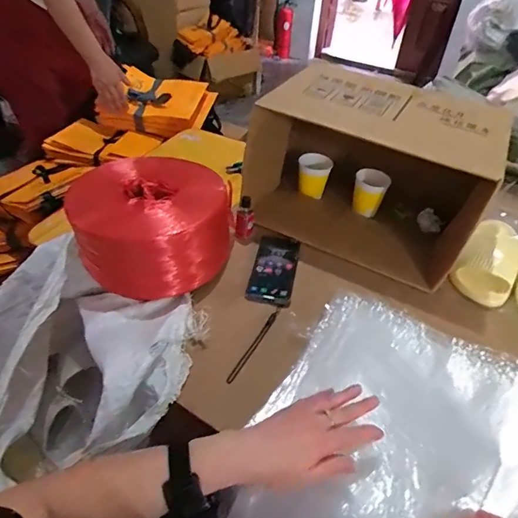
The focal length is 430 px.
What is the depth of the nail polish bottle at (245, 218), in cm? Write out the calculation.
Opposite edges: (245, 195), (244, 240)
Physical size across the line of sight ≈ 8.5 cm
Size in the image = √((245 - 244)² + (240 - 195)²) = 45 px
Depth = focal length × physical size / size in the image = 430 × 8.5 / 45 = 81.2 cm
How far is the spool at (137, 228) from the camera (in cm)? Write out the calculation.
Opposite edges: (65, 214), (232, 214)
Physical size across the line of sight ≈ 27.7 cm
Size in the image = 232 - 65 = 167 px
Depth = focal length × physical size / size in the image = 430 × 27.7 / 167 = 71.3 cm
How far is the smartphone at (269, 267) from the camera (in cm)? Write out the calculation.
Opposite edges: (283, 237), (265, 304)
Physical size across the line of sight ≈ 12.3 cm
Size in the image = √((283 - 265)² + (304 - 237)²) = 69 px
Depth = focal length × physical size / size in the image = 430 × 12.3 / 69 = 76.7 cm
